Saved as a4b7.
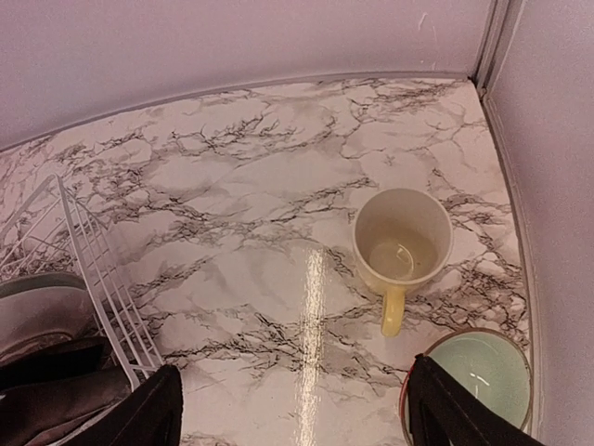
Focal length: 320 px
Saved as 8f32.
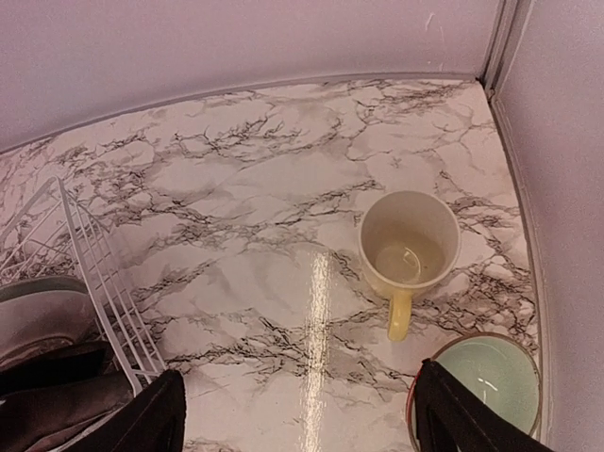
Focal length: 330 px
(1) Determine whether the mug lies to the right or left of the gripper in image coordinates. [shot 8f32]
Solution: right
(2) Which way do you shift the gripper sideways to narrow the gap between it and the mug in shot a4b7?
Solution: right
